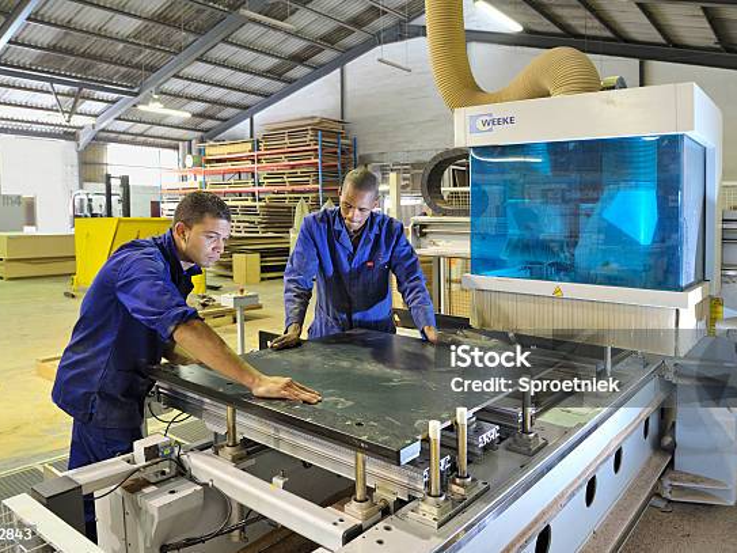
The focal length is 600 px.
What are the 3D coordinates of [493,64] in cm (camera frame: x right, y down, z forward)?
(255, -432, 1223)

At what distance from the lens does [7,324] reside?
7112mm

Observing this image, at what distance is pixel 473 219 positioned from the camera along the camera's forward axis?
2.29 m

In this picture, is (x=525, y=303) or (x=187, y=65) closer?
(x=525, y=303)

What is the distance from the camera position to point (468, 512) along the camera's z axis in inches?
45.9

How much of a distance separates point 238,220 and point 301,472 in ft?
36.1

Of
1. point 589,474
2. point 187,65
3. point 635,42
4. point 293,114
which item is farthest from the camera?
point 293,114

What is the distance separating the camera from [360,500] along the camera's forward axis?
4.00 ft

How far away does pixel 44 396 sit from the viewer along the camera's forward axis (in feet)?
14.5

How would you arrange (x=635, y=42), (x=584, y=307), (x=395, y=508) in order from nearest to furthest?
1. (x=395, y=508)
2. (x=584, y=307)
3. (x=635, y=42)

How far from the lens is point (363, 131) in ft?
46.6

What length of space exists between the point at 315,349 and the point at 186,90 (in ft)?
45.1

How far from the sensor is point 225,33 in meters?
11.9

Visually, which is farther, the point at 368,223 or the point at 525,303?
the point at 368,223

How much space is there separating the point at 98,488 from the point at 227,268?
1077 cm

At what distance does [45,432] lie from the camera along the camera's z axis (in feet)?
12.2

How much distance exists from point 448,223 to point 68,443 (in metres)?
2.61

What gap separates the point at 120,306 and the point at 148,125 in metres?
15.4

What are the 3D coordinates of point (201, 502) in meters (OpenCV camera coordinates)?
(-0.41, 0.55, 1.46)

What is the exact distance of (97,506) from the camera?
155cm

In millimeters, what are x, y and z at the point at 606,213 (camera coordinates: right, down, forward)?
(774, -204, 1960)

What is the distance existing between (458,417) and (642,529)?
1697 millimetres

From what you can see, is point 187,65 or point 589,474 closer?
point 589,474
